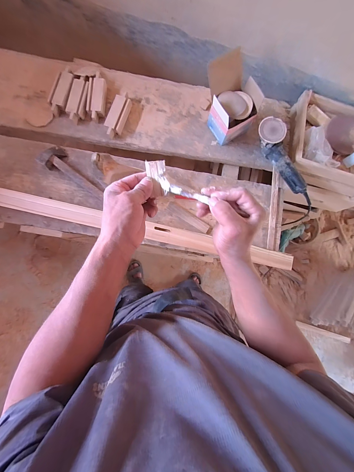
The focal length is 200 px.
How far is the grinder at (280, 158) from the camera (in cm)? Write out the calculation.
Edges: (267, 116), (294, 192)
True size ≈ 29.4 cm
Apparent size = √((294 − 267)² + (192 − 116)²) = 81 px
Distance = focal length × true size / apparent size = 200 × 29.4 / 81 = 72.6 cm
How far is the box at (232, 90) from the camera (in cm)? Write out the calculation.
Edges: (233, 49), (233, 139)
True size ≈ 31.6 cm
Apparent size = 139 − 49 = 90 px
Distance = focal length × true size / apparent size = 200 × 31.6 / 90 = 70.2 cm
